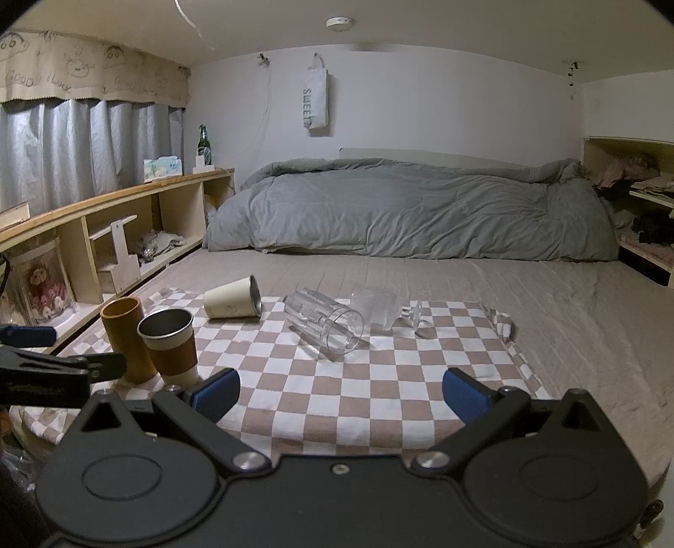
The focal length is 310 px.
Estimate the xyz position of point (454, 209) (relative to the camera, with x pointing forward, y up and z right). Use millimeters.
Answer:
(1233, 347, 465)

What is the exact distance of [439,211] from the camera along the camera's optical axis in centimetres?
122.5

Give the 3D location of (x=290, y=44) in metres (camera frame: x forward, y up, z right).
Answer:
(1.203, 1.246, -0.266)

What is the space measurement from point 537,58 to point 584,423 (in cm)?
180.1

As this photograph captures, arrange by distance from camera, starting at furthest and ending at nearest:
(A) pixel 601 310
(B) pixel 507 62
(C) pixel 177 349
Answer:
1. (B) pixel 507 62
2. (A) pixel 601 310
3. (C) pixel 177 349

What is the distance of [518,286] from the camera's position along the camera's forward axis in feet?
3.026

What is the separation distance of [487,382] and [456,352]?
0.085m

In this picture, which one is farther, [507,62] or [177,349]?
[507,62]

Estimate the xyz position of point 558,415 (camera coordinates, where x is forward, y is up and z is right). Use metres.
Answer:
(0.066, -0.034, 0.059)

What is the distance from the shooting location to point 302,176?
1.370 m

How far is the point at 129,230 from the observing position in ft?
3.479

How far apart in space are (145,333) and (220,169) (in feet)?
4.179

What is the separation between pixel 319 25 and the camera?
101.2 cm

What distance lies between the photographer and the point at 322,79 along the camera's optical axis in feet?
4.046

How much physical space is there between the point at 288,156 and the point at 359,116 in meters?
0.417

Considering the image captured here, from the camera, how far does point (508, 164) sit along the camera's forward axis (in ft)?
4.548

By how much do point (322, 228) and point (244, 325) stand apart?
696mm

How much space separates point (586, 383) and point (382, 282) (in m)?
0.663

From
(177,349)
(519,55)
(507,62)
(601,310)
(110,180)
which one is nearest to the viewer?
(177,349)

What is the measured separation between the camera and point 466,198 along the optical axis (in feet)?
4.121

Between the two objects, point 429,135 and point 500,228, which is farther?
point 429,135

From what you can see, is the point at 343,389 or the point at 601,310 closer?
the point at 343,389

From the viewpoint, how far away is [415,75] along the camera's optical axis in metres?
1.268
